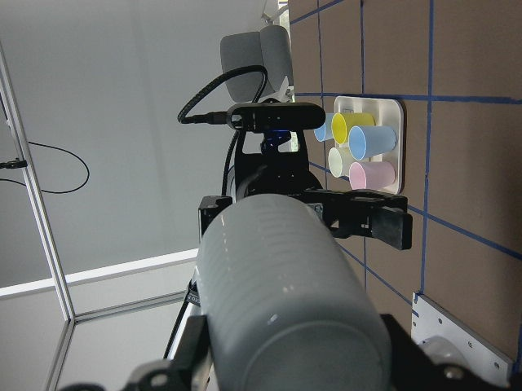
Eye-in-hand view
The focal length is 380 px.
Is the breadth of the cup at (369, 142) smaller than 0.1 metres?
yes

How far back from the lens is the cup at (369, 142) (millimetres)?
821 millimetres

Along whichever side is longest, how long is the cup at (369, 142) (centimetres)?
10.1 centimetres

